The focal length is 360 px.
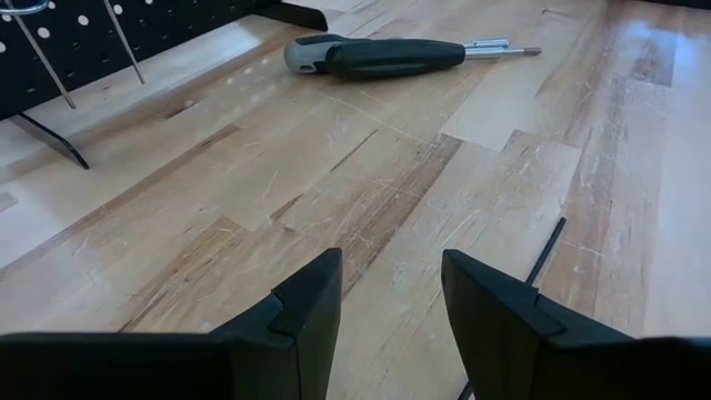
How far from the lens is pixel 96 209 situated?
0.204 meters

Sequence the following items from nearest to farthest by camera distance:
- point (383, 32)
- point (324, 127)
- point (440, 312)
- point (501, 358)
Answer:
1. point (501, 358)
2. point (440, 312)
3. point (324, 127)
4. point (383, 32)

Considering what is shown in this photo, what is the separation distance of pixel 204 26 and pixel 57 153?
0.552 feet

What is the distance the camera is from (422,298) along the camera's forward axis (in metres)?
0.162

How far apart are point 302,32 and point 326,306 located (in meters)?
0.365

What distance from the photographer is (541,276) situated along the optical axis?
0.555 feet

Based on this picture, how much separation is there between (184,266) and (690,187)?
0.938 feet

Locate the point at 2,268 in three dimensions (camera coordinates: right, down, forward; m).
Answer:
(-0.176, 0.032, 0.176)

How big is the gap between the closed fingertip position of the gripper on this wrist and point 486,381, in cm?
4.2

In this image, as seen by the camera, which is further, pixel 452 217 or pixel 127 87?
pixel 127 87

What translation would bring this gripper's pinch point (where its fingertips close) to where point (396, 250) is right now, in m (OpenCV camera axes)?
(0.009, 0.005, 0.072)

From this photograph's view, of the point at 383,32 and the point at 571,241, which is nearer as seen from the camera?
the point at 571,241

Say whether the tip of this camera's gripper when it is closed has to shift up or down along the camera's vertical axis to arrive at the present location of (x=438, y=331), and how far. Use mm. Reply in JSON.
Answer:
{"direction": "down", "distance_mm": 35}

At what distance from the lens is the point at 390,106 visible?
275 mm

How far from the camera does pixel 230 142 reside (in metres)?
0.246

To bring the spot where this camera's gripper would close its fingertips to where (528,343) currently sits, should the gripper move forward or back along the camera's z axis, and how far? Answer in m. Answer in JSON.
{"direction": "back", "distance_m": 0.050}

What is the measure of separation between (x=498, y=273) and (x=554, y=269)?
10.7 cm

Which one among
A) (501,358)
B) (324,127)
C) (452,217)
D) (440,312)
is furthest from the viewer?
(324,127)

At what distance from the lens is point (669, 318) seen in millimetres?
154

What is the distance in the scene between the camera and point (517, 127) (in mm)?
254

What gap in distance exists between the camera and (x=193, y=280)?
0.170m

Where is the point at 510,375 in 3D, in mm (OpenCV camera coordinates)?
(28, 32, 66)

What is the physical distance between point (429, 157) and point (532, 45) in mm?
214

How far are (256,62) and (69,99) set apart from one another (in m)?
0.148

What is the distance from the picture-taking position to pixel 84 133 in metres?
0.256

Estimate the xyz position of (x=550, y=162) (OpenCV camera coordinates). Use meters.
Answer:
(0.122, -0.025, 0.227)
